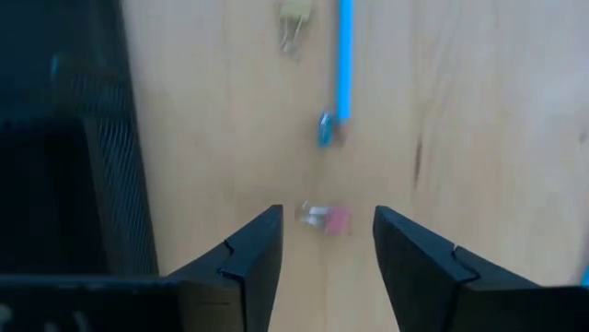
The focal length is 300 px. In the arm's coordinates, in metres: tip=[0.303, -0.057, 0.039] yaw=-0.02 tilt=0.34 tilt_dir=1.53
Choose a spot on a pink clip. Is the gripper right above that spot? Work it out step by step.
Pink clip: at (331, 219)
Where the gripper would land: (315, 204)
Error right in the picture ≈ 0.009 m
Error up in the picture ≈ -0.008 m
Picture right, in the arm's axes = (cos(yaw), sin(yaw)) = (cos(-0.02), sin(-0.02)) = (1.000, -0.020)
Picture up, in the arm's axes = (-sin(yaw), cos(yaw)) = (0.020, 1.000)
Move = error right * picture right + error up * picture up = 0.009 * (1.000, -0.020) + (-0.008) * (0.020, 1.000) = (0.009, -0.008) m
Target = tip + move = (0.303, -0.057) + (0.009, -0.008) = (0.312, -0.065) m
Distance to move = sqrt(0.009^2 + (-0.008)^2) = 0.012 m
Lined up (within 0.02 m)? 0.012 < 0.02, so yes
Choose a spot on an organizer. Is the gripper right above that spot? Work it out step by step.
Organizer: at (84, 166)
Where the gripper would land: (315, 204)
Error right in the picture ≈ -0.099 m
Error up in the picture ≈ 0.021 m
Picture right, in the arm's axes = (cos(yaw), sin(yaw)) = (cos(-0.02), sin(-0.02)) = (1.000, -0.020)
Picture up, in the arm's axes = (-sin(yaw), cos(yaw)) = (0.020, 1.000)
Move = error right * picture right + error up * picture up = -0.099 * (1.000, -0.020) + 0.021 * (0.020, 1.000) = (-0.099, 0.023) m
Target = tip + move = (0.303, -0.057) + (-0.099, 0.023) = (0.204, -0.034) m
Distance to move = sqrt((-0.099)^2 + 0.023^2) = 0.102 m
Lined up (within 0.02 m)? 0.102 >= 0.02, so no
